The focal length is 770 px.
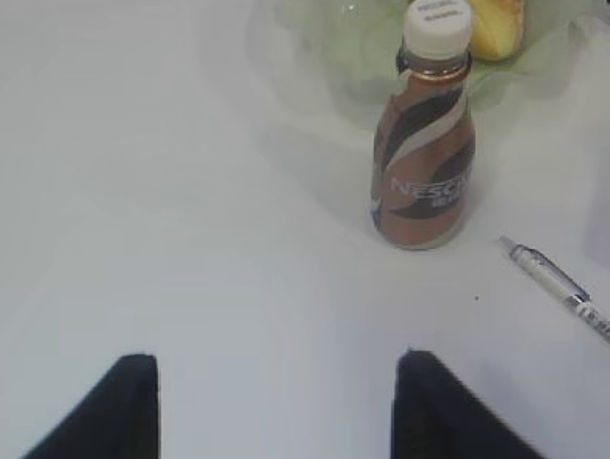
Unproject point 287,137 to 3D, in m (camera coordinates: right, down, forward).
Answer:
(-0.013, -0.066, 0.543)

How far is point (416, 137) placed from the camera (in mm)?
407

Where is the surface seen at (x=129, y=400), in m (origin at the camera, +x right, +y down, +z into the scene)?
(-0.023, 0.022, 0.100)

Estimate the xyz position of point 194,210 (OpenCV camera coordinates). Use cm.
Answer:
(-7.3, -1.2, 50.8)

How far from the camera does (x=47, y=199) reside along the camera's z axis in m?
0.52

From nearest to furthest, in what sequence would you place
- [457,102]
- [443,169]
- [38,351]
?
[457,102] → [443,169] → [38,351]

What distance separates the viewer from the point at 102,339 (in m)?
0.46

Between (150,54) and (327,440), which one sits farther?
(150,54)

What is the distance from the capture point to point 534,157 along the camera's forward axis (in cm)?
52.1

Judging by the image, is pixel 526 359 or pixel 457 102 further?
pixel 526 359

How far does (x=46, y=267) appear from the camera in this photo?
0.49 metres

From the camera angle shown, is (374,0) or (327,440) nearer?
(327,440)

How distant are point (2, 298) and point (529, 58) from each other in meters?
0.38

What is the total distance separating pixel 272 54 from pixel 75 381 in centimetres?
29.3

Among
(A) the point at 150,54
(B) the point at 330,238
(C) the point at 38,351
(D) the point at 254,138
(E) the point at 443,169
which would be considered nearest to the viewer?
(E) the point at 443,169

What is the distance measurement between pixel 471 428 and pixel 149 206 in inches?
17.21

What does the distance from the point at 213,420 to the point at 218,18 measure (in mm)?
345

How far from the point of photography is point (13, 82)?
592 millimetres

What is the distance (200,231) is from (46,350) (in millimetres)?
120

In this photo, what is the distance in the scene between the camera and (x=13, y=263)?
489mm

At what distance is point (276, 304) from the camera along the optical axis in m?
0.46

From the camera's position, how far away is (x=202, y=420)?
423 mm

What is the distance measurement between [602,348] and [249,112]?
0.28m
